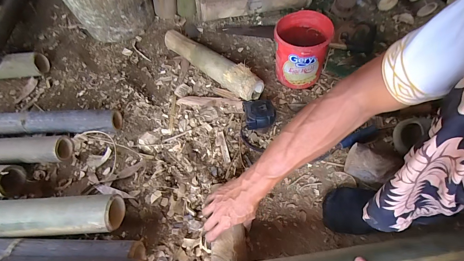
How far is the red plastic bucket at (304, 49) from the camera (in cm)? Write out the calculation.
Edges: (303, 9), (303, 88)
Physical size ≈ 22.0 cm
Size in pixels = 88 - 9 = 79 px
Focal length ≈ 250 px
Depth = focal length * physical size / size in pixels = 250 * 22.0 / 79 = 69.6 cm
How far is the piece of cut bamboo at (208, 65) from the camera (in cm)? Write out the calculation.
Edges: (165, 32), (260, 94)
Physical size ≈ 34.2 cm
Size in pixels = sqrt((260 - 165)^2 + (94 - 32)^2) = 113 px
Depth = focal length * physical size / size in pixels = 250 * 34.2 / 113 = 75.7 cm
